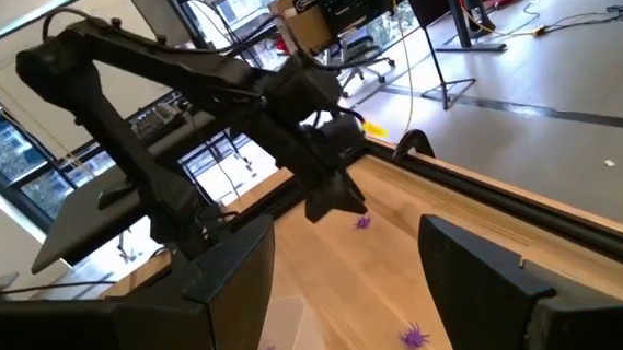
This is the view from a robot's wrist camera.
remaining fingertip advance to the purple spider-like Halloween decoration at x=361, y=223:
15 in
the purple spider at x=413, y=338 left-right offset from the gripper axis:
3 in right
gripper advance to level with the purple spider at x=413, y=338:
7 in
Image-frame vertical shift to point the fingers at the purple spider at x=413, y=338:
down
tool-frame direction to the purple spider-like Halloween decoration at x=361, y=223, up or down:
down
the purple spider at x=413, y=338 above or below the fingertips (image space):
below
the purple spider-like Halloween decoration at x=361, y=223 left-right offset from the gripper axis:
2 in right
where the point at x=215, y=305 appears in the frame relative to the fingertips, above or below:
below
